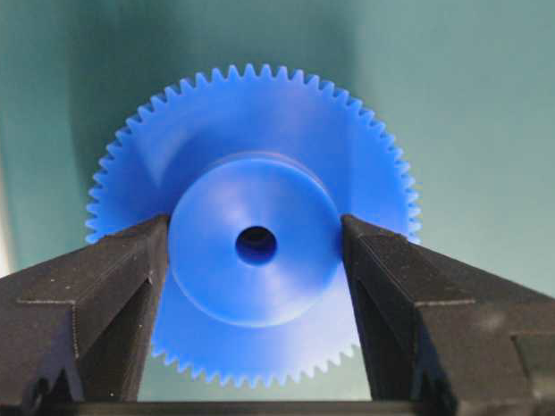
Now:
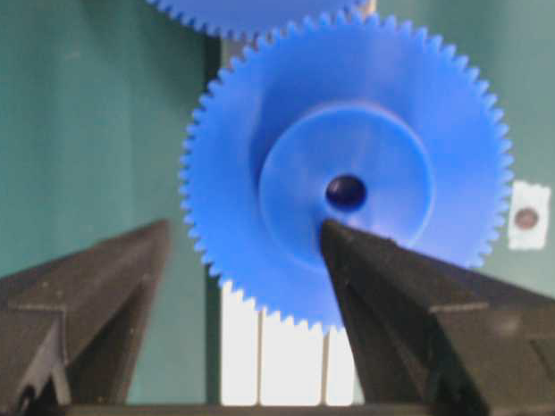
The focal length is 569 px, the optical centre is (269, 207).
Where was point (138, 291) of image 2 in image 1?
on the gripper
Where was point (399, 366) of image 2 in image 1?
on the gripper
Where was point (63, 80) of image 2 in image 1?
out of view
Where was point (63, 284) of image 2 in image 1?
on the gripper
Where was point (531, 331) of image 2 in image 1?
on the gripper
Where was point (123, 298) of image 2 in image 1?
on the gripper
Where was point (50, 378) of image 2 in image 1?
on the gripper
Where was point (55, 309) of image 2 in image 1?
on the gripper
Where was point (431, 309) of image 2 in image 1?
on the gripper
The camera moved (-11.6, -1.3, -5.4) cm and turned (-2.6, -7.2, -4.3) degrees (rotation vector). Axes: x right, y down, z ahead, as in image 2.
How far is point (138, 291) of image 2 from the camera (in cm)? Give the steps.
In image 1: it moves with the camera, so can't triangulate
Estimated depth ~ 14.0 cm
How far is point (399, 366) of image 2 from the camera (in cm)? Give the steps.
In image 1: it moves with the camera, so can't triangulate
Estimated depth ~ 12.6 cm
